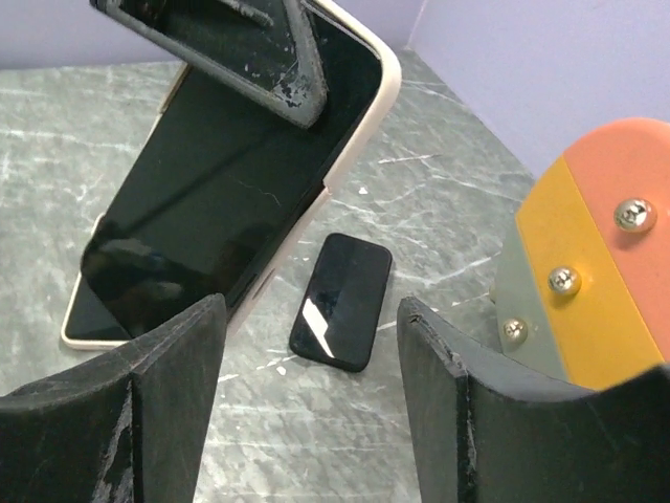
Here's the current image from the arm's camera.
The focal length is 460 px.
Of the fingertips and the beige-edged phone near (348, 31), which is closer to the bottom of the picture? The fingertips.
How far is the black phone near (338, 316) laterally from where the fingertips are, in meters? 0.014 meters to the right.
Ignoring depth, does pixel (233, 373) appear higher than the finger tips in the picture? No.
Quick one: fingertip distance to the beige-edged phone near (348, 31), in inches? 3.6 inches.
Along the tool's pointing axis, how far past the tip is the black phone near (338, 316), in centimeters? 14.9 centimeters.
